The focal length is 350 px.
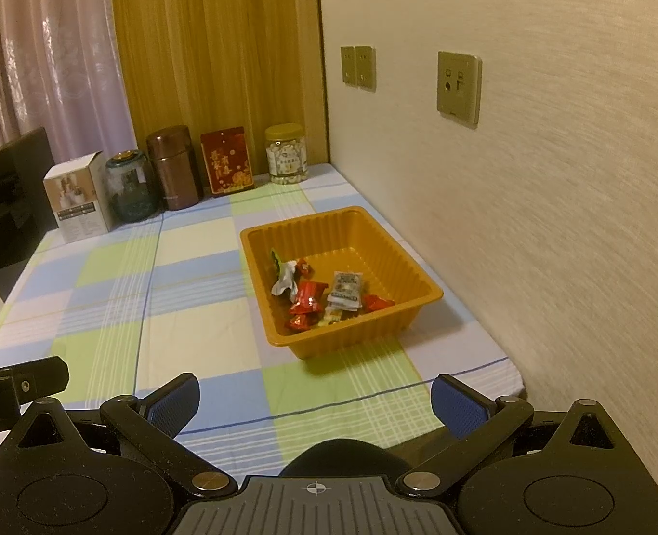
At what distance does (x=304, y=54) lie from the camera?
31.74 inches

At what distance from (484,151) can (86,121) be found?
175.6 centimetres

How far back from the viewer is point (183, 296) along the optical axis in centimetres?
55.0

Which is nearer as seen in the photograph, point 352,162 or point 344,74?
point 344,74

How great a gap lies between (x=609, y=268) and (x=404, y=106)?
0.41 m

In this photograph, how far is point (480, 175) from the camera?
0.41 metres

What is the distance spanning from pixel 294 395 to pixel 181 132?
65.9 cm

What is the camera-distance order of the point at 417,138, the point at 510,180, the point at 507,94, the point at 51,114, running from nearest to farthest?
the point at 507,94 < the point at 510,180 < the point at 417,138 < the point at 51,114

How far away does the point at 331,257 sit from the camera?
0.61 meters

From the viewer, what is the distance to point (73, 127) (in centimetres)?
132.7

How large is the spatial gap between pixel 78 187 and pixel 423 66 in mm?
753

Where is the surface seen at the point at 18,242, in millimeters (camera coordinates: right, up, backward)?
(-989, 101, -833)

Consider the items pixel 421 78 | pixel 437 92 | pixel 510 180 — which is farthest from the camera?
pixel 421 78

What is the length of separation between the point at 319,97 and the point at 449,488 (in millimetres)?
966

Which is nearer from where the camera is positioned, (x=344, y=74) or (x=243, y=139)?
(x=344, y=74)

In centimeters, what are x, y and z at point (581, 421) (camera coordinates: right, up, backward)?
(6.5, -3.8, -6.9)

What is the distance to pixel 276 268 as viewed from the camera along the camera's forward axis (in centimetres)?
58.8

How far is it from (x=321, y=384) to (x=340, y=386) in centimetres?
2.2

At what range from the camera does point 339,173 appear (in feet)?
3.08

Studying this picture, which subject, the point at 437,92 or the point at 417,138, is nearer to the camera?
the point at 437,92

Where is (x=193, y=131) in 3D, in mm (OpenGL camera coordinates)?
(-339, 351, -828)

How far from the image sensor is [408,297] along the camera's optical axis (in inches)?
18.73

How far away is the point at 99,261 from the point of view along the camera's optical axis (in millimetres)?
659
